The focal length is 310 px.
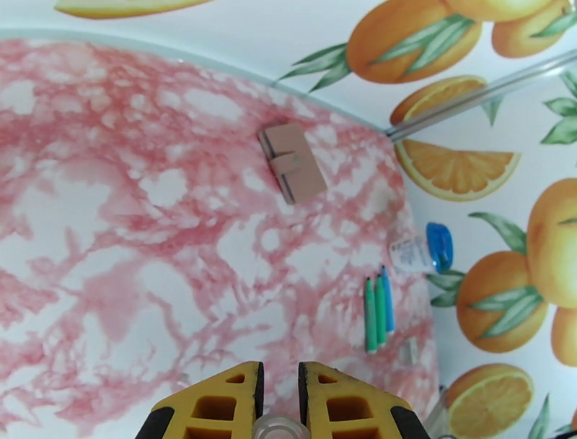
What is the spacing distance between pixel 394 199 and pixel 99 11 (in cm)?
63.9

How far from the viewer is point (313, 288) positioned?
0.385 m

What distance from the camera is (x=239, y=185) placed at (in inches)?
13.46

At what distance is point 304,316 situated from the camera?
36.1 centimetres

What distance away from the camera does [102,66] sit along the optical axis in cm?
24.5

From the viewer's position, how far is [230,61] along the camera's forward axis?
390 millimetres

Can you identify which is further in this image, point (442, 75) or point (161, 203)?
point (442, 75)

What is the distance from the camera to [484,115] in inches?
23.29

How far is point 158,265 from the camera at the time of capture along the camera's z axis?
0.830ft

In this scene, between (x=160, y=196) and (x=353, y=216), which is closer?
(x=160, y=196)

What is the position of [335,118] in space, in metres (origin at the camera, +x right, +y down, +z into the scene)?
(0.098, -0.195, 0.542)

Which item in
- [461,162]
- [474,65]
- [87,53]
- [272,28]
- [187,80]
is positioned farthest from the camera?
[461,162]

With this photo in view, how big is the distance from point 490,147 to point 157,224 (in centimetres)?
72.4

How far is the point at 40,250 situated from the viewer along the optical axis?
179mm

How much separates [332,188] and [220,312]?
0.270 metres

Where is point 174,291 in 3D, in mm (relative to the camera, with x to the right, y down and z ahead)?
(-96, 60, 258)

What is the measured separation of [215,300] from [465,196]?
64.9cm
